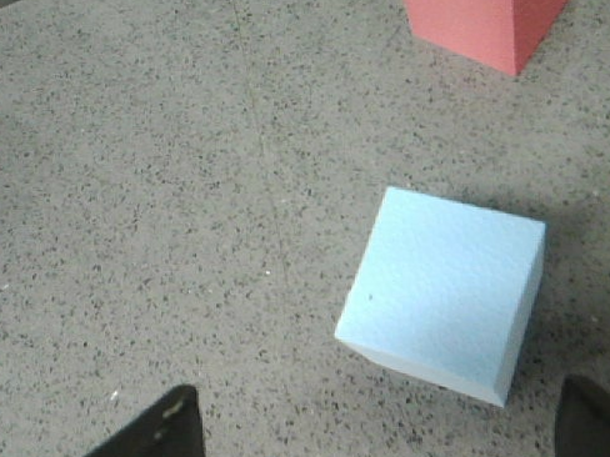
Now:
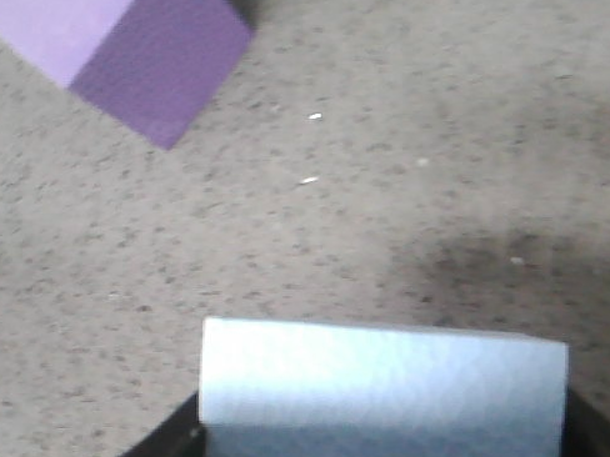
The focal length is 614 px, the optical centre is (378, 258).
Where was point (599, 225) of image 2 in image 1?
[187, 260]
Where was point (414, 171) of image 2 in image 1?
[70, 261]
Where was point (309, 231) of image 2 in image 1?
[5, 323]
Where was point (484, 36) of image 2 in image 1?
[105, 162]
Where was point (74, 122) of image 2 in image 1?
out of view
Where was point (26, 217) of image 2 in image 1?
out of view
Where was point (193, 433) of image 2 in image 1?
on the gripper
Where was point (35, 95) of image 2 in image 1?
out of view
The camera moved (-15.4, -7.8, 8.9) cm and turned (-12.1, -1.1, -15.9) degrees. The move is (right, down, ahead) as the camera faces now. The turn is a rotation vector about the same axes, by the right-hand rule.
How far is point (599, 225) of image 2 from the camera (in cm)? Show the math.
Same point in image 1: (187, 260)
Lens distortion: small
Corrected for the turn = (187, 260) rotated by (12.1, 1.1, 15.9) degrees = (219, 78)
Disparity in x = 219 − 599 = -380 px
Pixels from centre = 219 − 378 = -159 px
Depth = (focal length × move right − pixels from centre × move ahead) / disparity = (614 × (-15.4) − (-159) × 8.9) / (-380) = (-9455.6 − (-1415.1)) / (-380) = -8040.5 / (-380) = 21.2 cm
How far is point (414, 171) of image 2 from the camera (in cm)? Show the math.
Same point in image 1: (70, 261)
Lens distortion: small
Corrected for the turn = (70, 261) rotated by (12.1, 1.1, 15.9) degrees = (103, 45)
Disparity in x = 103 − 414 = -311 px
Pixels from centre = 103 − 378 = -275 px
Depth = (focal length × move right − pixels from centre × move ahead) / disparity = (614 × (-15.4) − (-275) × 8.9) / (-311) = (-9455.6 − (-2447.5)) / (-311) = -7008.1 / (-311) = 22.5 cm
